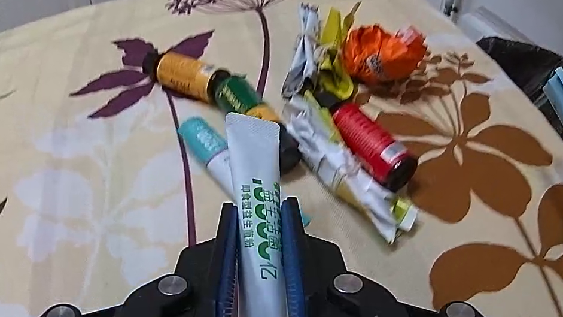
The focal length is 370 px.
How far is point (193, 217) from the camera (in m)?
0.18
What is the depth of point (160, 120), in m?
0.24
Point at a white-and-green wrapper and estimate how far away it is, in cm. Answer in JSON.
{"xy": [252, 138], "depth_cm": 14.3}
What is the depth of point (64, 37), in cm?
34.6
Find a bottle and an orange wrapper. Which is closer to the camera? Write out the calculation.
Bottle: pixel (385, 157), depth ≈ 17.3 cm
Orange wrapper: pixel (374, 57), depth ≈ 22.5 cm
Comparison: 17.3 < 22.5
Closer to the camera: bottle
